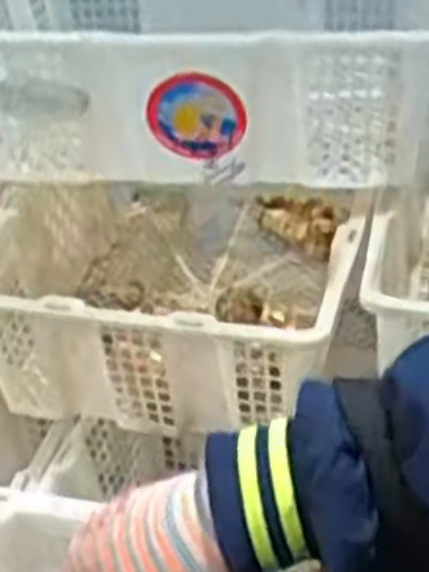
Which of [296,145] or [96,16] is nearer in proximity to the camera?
[296,145]

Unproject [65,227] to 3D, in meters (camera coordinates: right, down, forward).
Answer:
(-0.163, -0.063, 1.119)

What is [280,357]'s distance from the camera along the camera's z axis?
84.9cm

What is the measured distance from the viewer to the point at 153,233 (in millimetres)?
1233

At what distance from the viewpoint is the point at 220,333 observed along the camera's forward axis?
845 millimetres

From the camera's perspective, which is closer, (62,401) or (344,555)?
(344,555)

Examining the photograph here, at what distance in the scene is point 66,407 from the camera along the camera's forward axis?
98.0 centimetres

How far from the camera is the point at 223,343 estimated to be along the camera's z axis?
2.819 ft

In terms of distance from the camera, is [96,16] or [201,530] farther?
[96,16]

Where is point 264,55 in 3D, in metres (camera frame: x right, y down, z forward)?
(0.045, -0.202, 0.914)

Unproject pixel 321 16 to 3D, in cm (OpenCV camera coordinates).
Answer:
(12.6, -31.5, 121.8)

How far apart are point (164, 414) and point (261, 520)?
552 millimetres

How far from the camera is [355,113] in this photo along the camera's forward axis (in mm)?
969

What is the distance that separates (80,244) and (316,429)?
790 mm

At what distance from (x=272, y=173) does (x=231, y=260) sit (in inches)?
8.41

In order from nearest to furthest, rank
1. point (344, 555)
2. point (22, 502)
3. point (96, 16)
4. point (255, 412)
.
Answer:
point (344, 555) < point (22, 502) < point (255, 412) < point (96, 16)

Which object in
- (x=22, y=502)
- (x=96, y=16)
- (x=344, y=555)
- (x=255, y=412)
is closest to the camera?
(x=344, y=555)

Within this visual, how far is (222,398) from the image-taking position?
906mm

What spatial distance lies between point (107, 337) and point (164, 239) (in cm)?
34.8

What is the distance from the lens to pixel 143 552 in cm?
40.3

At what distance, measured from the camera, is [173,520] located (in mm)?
402

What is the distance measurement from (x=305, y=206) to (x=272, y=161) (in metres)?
0.237

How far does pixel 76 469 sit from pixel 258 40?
1.382 ft
